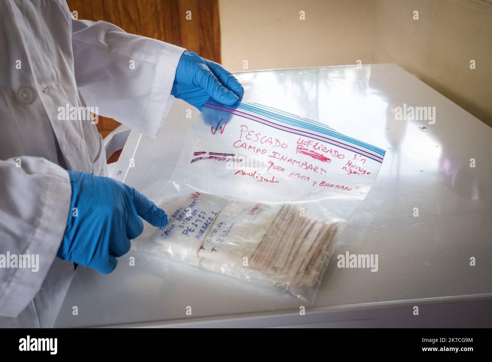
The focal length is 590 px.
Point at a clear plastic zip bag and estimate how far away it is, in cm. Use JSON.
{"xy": [263, 196], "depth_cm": 77.1}
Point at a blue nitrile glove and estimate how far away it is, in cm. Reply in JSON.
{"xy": [103, 221], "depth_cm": 64.5}
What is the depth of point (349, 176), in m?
0.770
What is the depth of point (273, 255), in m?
0.675
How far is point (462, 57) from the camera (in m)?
1.073
